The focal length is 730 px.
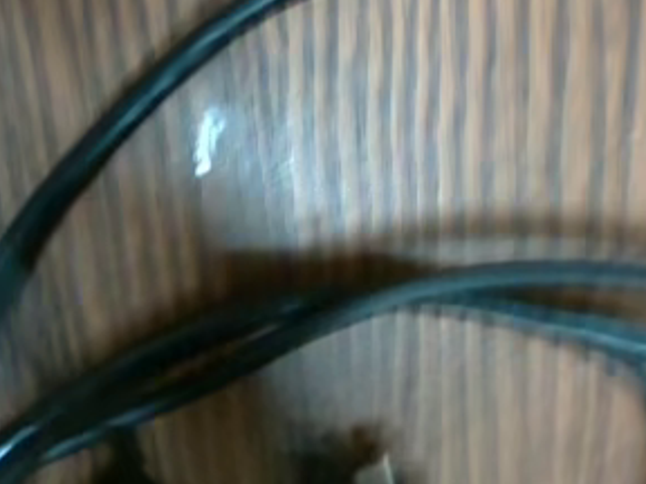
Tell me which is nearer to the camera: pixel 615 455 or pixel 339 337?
pixel 339 337

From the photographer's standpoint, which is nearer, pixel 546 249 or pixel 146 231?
pixel 146 231

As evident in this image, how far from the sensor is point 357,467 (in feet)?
0.403

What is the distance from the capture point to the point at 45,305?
10.1 centimetres

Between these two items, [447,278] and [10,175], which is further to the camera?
[447,278]

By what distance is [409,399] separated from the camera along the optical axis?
0.403 feet

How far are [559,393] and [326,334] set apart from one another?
4.4 centimetres

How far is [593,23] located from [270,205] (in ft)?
0.188

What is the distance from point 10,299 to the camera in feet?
0.326

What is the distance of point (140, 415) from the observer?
0.354 feet

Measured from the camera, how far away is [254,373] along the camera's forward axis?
11.3cm

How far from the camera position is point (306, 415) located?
0.387 feet

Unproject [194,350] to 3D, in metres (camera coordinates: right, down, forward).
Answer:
(-0.020, 0.016, 0.108)

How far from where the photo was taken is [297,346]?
0.113 m

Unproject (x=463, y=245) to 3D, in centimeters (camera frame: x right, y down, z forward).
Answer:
(2.2, 0.0, 11.9)

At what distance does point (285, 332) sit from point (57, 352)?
0.034 meters

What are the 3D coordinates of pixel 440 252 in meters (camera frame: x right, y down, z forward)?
(0.018, 0.001, 0.118)

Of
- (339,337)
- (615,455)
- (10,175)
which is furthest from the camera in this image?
(615,455)

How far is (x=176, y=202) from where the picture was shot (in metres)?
0.103

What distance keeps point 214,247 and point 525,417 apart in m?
0.063

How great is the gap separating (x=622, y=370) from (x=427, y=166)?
0.173 feet

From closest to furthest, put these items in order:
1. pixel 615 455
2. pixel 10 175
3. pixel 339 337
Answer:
1. pixel 10 175
2. pixel 339 337
3. pixel 615 455

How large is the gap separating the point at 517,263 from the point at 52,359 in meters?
0.074
